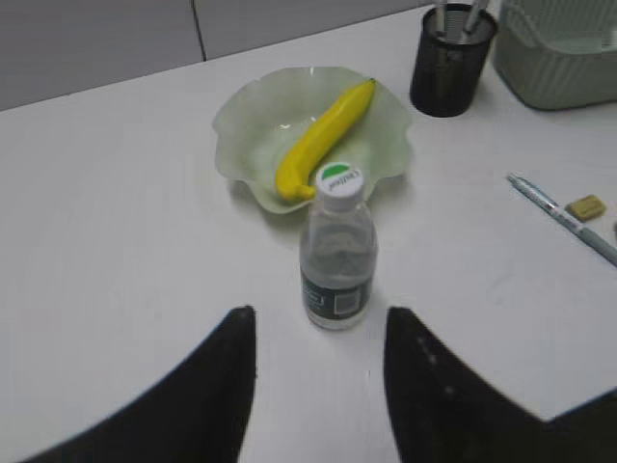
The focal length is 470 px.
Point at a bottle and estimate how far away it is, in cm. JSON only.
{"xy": [336, 255], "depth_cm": 32.6}
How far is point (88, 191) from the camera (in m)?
0.515
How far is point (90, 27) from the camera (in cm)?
56.7
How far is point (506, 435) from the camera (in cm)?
6.7
